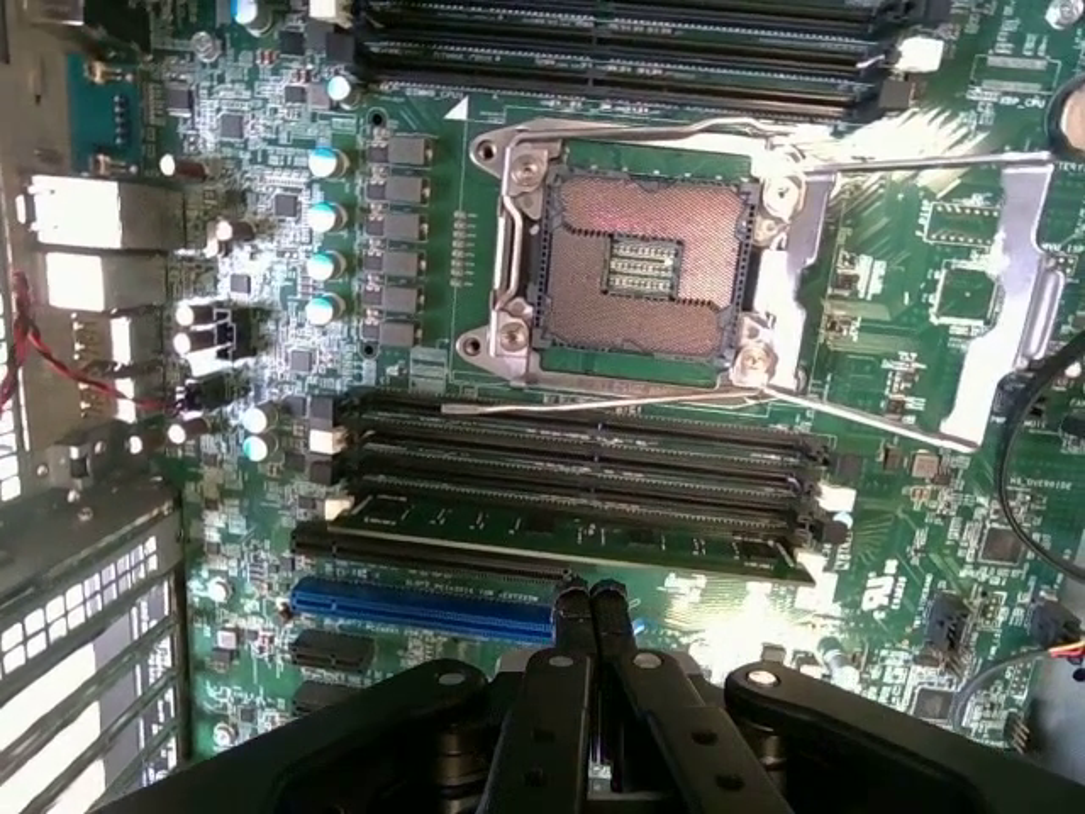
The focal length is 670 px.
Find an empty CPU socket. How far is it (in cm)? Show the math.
Position in the image: (636, 262)
Endpoints: (541, 255), (740, 274)
Apparent size = √((740 - 541)² + (274 - 255)²) = 200 px
Actual size ≈ 5.7 cm
Distance = focal length × actual size / apparent size = 670 × 5.7 / 200 = 19.1 cm
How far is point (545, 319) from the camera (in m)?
0.20
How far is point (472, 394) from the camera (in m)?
0.20
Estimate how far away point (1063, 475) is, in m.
0.20
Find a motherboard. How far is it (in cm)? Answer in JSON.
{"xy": [951, 289], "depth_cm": 18.5}
